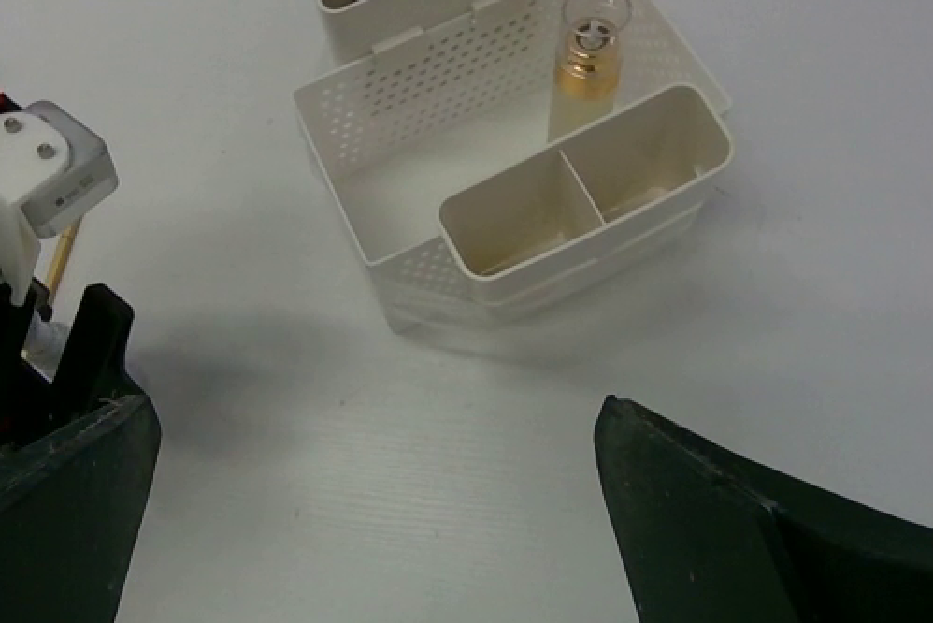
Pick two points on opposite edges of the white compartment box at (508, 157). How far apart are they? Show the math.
True size ≈ 22.2 cm
Opposite edges: (348, 227), (705, 72)
Size in the image = √((705 - 348)² + (227 - 72)²) = 389 px
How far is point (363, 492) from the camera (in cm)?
41.7
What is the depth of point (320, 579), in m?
0.40
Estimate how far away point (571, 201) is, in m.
0.34
